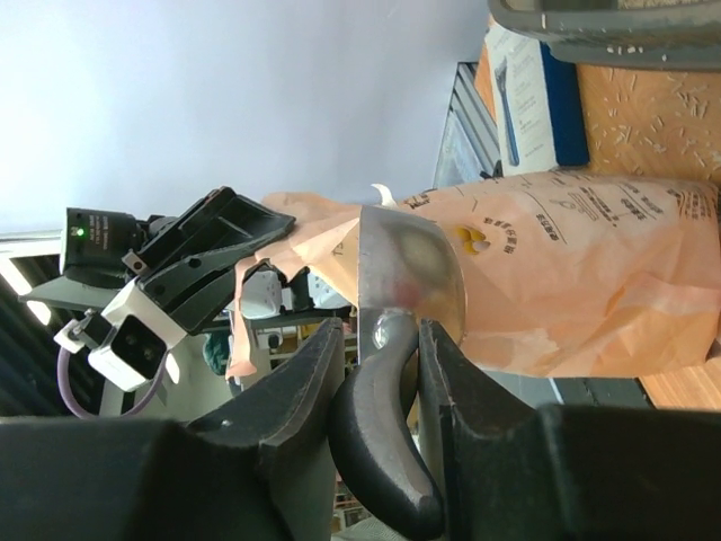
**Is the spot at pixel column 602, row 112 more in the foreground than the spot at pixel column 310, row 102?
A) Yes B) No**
A

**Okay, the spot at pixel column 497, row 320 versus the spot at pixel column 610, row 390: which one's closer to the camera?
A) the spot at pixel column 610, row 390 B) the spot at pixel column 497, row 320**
B

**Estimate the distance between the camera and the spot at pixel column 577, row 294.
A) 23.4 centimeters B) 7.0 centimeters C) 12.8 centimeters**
A

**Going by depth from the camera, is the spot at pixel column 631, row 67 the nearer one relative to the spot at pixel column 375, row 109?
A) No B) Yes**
B

